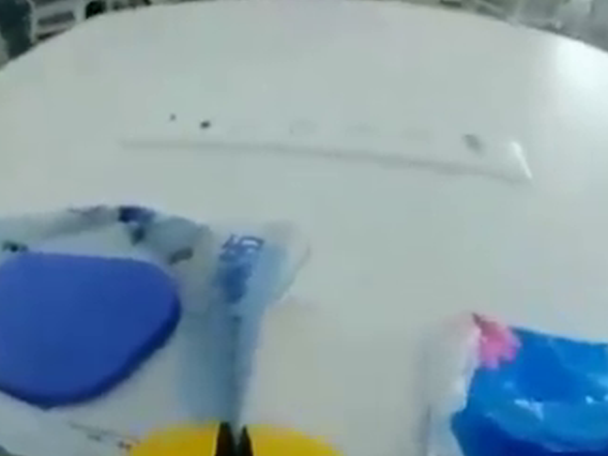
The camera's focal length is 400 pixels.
- nearer the camera, the long flat cover strip at (327,147) or point (286,357): Point (286,357).
- foreground pick, point (241,190) vs point (248,258): Point (248,258).
- point (154,274) z-depth: 15.6 cm.
- point (15,366) depth value: 11.8 cm.
- distance from camera to point (254,211): 20.9 cm.
- range the long flat cover strip at (327,147) to point (15,366): 21.6 cm.
- camera range to point (98,338): 13.1 cm.
